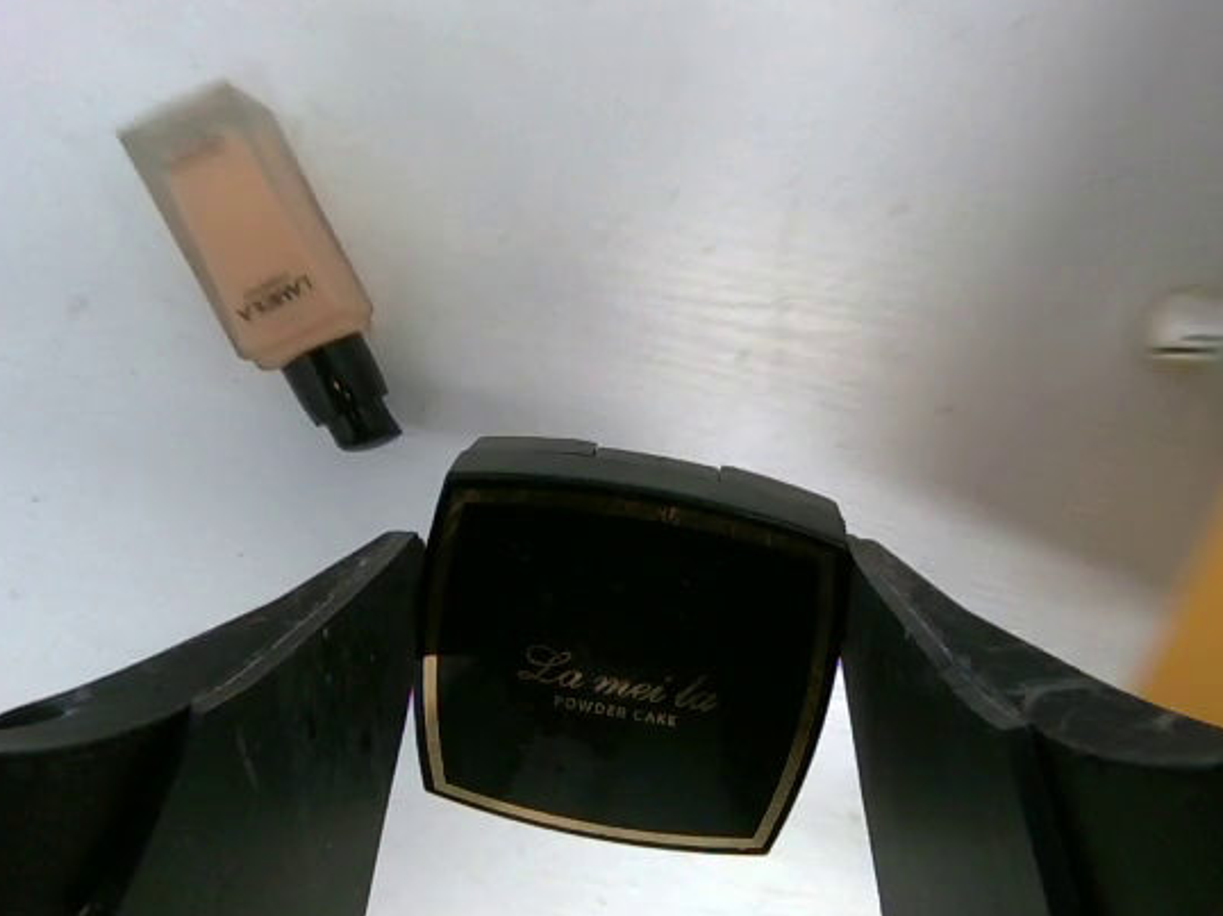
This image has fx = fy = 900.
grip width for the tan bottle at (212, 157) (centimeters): 3.6
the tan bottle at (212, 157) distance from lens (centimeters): 22.4
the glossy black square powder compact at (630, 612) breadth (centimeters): 6.7
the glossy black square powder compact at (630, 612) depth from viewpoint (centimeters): 14.2
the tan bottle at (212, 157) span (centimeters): 9.9
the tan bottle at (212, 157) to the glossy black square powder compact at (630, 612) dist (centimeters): 16.9
